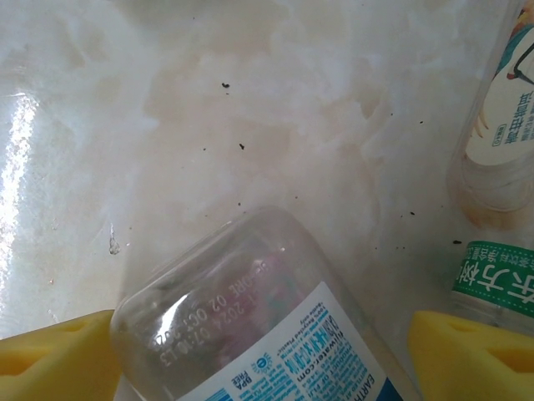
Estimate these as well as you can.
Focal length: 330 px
sideways alignment to the bottle at pixel column 492, row 167 (metres) ... 0.080 right
the bottle at pixel column 492, row 167 approach-axis distance ahead of gripper (metres) ... 0.042
